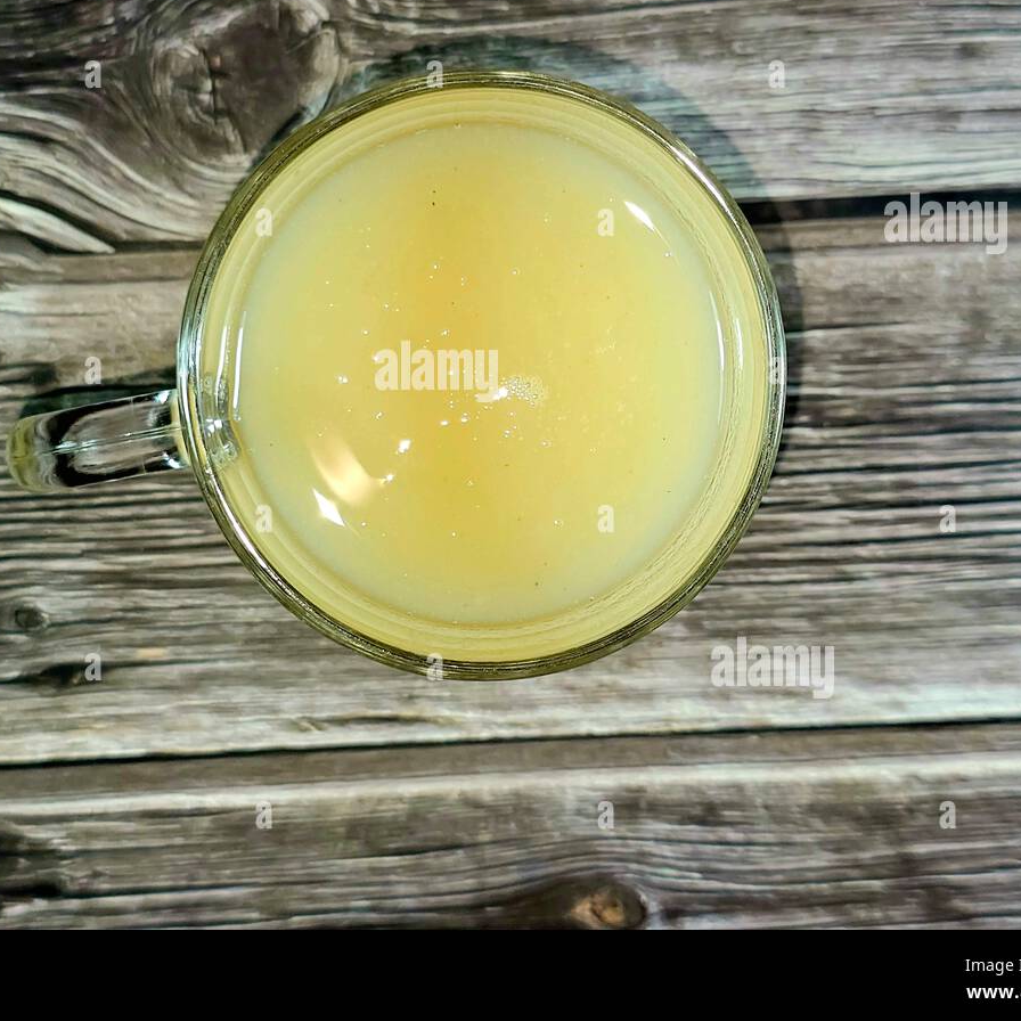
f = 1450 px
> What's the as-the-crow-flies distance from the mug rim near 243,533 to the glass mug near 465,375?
4.2 cm
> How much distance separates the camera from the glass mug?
20.4 cm
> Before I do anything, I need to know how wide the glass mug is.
11.3 cm
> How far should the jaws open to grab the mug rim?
9.0 cm
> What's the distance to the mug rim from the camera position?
21.5 cm
